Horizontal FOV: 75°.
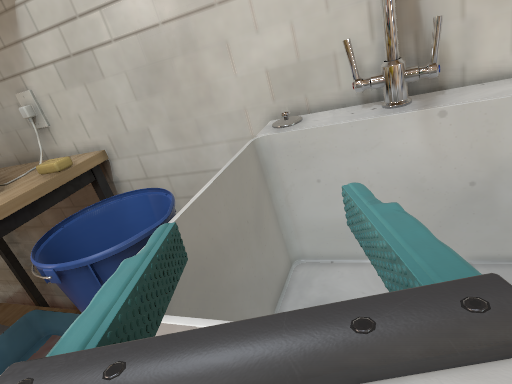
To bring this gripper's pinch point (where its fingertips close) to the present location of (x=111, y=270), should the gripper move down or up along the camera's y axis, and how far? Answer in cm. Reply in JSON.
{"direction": "down", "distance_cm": 11.5}

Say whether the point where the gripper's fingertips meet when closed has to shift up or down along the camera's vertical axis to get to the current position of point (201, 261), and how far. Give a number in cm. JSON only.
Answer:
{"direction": "down", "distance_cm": 8.1}

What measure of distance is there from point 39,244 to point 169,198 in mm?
265

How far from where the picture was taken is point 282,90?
29.84 inches

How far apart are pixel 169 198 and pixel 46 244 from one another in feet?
0.841

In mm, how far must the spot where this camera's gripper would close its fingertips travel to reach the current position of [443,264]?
104

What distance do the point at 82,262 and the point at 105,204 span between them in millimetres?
271

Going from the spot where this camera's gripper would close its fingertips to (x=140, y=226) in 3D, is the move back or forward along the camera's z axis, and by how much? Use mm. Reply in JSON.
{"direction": "forward", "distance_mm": 630}

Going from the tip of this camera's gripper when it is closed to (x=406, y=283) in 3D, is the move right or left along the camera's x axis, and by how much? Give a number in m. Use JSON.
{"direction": "right", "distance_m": 0.041}

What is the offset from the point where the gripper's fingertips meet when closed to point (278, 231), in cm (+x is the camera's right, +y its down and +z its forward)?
(4.7, 7.0, 55.9)

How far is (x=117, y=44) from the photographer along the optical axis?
33.10 inches

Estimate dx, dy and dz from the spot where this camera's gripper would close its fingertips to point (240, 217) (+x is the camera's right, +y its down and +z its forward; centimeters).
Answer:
(-3.1, 2.8, 41.2)

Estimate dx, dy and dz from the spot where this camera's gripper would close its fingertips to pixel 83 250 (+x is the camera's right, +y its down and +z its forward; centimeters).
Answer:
(-39.1, 11.4, 57.1)

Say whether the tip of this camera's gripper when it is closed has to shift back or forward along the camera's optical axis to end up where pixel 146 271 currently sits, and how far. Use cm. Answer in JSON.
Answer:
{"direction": "back", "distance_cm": 4.8}

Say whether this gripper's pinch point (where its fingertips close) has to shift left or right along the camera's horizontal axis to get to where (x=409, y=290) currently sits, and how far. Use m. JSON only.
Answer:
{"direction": "right", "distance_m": 0.029}

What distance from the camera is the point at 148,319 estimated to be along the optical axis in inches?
5.11

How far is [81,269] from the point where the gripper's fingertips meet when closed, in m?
0.485

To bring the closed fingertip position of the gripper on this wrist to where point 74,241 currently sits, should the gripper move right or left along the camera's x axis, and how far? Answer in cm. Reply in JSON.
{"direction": "left", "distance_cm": 40.3}

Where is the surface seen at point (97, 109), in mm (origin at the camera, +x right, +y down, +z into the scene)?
(-453, -236, 961)

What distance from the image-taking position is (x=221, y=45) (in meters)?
0.755
